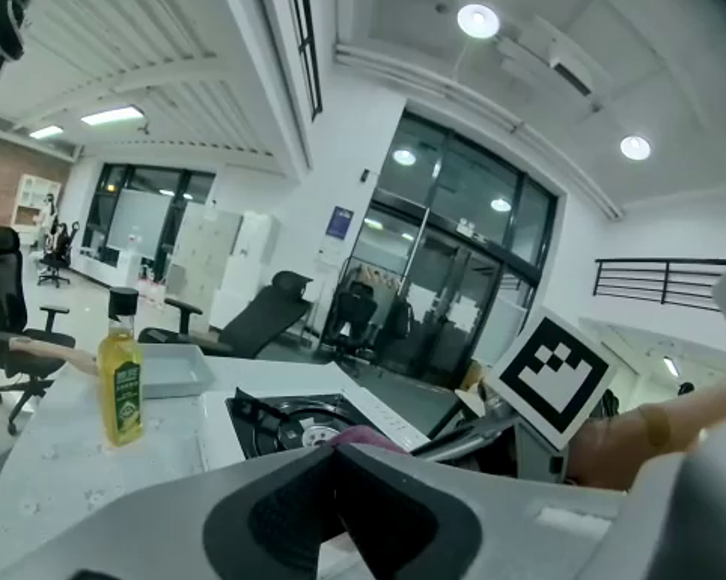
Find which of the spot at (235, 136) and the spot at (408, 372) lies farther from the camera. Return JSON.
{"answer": "spot at (408, 372)"}
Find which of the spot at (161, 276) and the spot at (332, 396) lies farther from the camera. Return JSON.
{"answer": "spot at (161, 276)"}
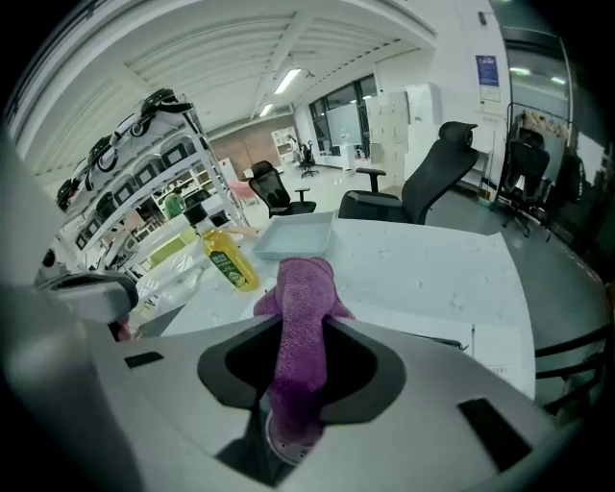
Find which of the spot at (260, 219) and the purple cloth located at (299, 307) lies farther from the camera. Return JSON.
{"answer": "spot at (260, 219)"}
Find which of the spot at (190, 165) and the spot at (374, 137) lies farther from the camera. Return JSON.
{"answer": "spot at (374, 137)"}
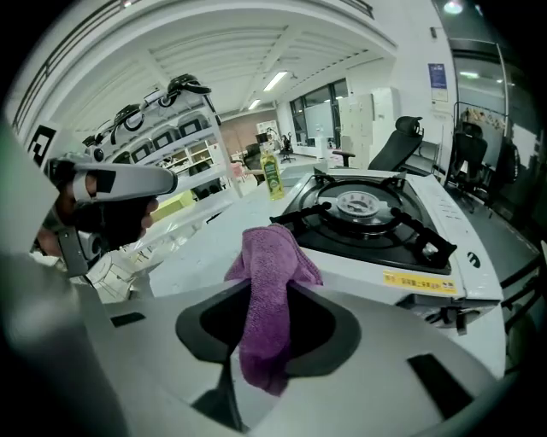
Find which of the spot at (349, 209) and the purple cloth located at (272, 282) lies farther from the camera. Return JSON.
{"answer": "spot at (349, 209)"}
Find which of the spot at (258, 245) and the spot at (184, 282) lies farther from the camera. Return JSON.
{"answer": "spot at (184, 282)"}
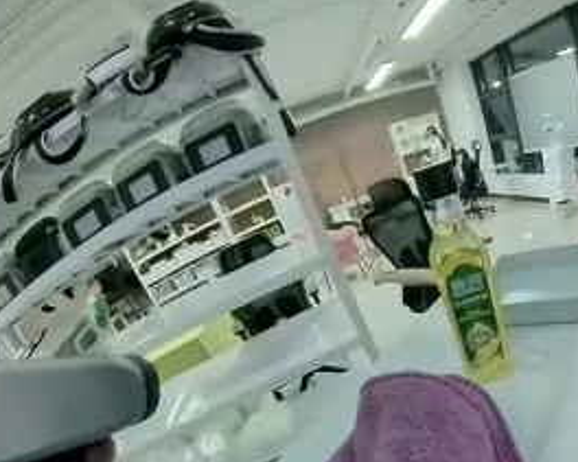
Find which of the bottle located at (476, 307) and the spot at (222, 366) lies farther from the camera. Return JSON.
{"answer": "spot at (222, 366)"}
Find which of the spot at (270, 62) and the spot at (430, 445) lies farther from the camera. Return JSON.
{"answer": "spot at (270, 62)"}
